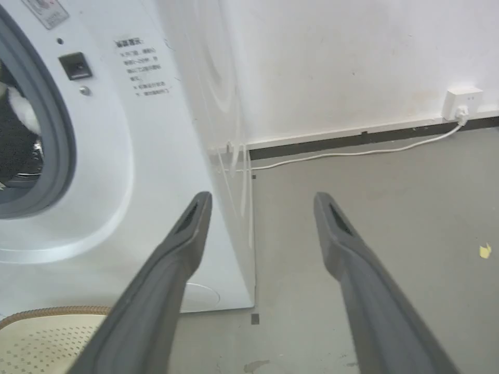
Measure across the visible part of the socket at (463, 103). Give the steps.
Real size: about 10.7 cm
Opposite edges: (444, 103), (480, 103)
Size in pixels = 480 - 444 = 36 px
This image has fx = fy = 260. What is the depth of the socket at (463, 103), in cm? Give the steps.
Distance = focal length * real size / size in pixels = 260 * 10.7 / 36 = 77.3 cm
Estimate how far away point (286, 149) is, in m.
0.886
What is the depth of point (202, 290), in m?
0.441
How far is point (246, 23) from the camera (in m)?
0.656
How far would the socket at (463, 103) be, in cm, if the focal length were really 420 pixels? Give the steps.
Distance = focal length * real size / size in pixels = 420 * 10.7 / 36 = 124.8 cm
